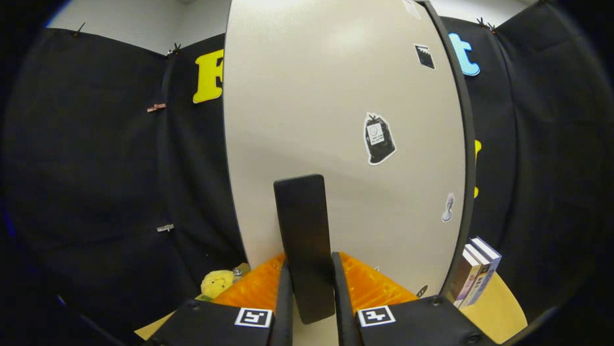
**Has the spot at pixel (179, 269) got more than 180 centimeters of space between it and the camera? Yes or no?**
no

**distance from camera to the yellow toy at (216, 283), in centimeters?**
approx. 60.8 centimeters

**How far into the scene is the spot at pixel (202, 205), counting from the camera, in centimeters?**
approx. 89.8 centimeters

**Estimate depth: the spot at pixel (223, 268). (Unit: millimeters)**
approx. 957 millimeters

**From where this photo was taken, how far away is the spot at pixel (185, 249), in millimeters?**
approx. 901 millimeters

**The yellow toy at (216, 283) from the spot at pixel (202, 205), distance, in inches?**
approx. 16.8 inches

